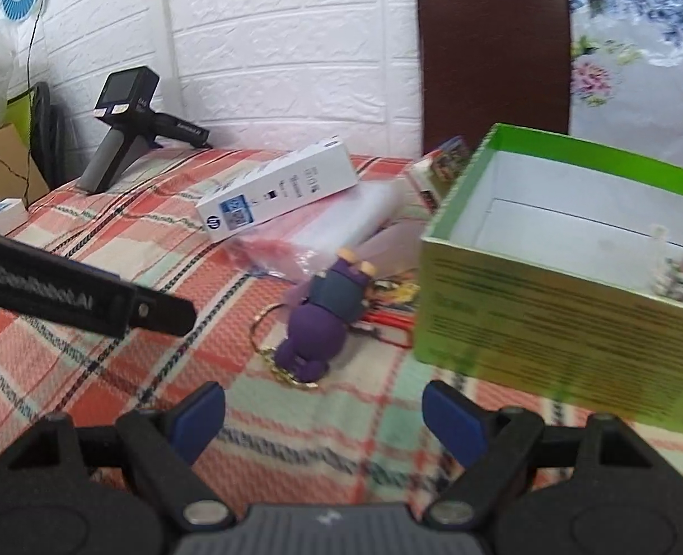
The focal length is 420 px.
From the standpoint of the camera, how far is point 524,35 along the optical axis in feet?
1.157

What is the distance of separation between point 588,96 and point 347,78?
0.931 feet

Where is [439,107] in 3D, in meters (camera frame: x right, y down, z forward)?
(0.111, -0.193, 0.439)

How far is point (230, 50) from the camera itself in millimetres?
502

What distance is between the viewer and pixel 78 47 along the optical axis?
22.54 inches

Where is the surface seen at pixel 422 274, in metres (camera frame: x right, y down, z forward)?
(0.034, -0.001, 0.173)

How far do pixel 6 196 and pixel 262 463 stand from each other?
24.38 inches

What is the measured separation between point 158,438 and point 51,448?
0.025 meters

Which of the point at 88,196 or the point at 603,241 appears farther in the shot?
the point at 88,196

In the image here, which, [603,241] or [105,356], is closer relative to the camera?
[105,356]

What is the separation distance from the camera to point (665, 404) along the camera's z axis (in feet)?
0.459

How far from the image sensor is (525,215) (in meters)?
0.316

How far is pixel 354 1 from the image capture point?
41.6cm

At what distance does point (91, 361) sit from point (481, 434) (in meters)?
0.215

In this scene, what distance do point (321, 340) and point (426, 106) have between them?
35.7 centimetres

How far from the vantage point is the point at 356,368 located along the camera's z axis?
0.197 meters

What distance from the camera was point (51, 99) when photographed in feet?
2.163

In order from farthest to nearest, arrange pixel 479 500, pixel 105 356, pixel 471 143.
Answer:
pixel 471 143
pixel 105 356
pixel 479 500

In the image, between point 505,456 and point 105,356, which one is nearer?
point 505,456

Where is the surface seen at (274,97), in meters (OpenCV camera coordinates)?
(-0.088, -0.242, 0.519)

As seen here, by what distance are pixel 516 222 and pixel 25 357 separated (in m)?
0.368

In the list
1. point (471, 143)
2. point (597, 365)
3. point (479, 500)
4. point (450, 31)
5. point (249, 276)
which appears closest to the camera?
point (479, 500)

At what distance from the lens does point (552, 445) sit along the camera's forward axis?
7.9cm
